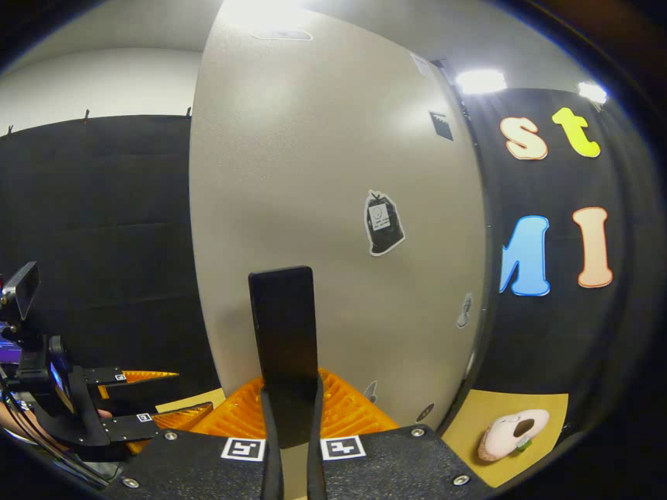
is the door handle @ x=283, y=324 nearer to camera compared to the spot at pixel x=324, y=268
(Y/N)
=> Y
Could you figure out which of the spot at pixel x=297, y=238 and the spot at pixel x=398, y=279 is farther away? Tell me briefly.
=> The farther one is the spot at pixel x=398, y=279.
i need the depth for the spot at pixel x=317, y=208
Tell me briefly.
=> It's 13.6 cm away.
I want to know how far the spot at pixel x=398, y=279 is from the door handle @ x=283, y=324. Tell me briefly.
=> Around 10.3 cm, point to point.
